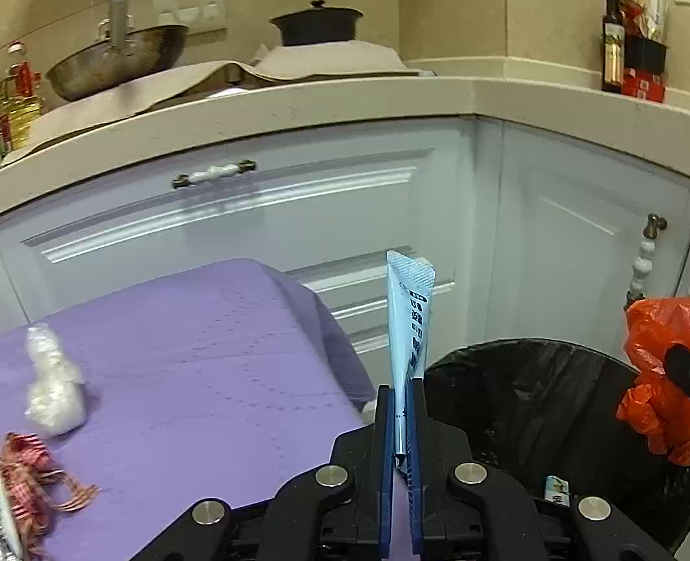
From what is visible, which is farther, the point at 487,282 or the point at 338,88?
the point at 487,282

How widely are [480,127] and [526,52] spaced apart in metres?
0.234

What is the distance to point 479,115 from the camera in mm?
591

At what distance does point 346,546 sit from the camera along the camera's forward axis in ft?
0.202

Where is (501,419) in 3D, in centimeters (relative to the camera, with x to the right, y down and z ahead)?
(17.0, 15.3, 39.3)

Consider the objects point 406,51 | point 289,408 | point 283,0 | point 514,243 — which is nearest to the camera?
point 289,408

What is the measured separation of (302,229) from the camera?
1.990 feet

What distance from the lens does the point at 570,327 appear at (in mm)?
499

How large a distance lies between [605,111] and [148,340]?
501 millimetres

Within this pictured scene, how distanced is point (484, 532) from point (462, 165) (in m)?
0.649

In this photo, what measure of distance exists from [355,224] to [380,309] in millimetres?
179

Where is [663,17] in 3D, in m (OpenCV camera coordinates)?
(0.694, -0.632, 0.530)

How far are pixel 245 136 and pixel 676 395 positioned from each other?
541mm

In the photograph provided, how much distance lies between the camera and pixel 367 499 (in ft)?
0.238

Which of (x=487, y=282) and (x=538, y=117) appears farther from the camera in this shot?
(x=487, y=282)

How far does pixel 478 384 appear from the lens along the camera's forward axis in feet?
1.253

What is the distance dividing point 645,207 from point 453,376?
0.924 feet

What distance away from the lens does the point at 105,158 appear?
1.469 ft

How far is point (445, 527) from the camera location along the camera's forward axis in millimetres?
62

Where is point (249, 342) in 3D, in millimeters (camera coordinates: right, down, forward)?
(-74, 47, 296)

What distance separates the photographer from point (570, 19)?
1.993 ft

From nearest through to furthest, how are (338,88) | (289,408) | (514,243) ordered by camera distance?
(289,408), (338,88), (514,243)

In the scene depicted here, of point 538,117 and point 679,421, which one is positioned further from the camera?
point 538,117
